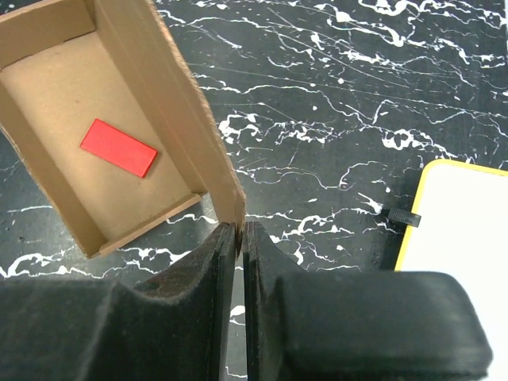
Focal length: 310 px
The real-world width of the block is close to 2.8 centimetres.
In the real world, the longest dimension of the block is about 5.9 centimetres.
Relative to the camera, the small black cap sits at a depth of 32.1 centimetres.
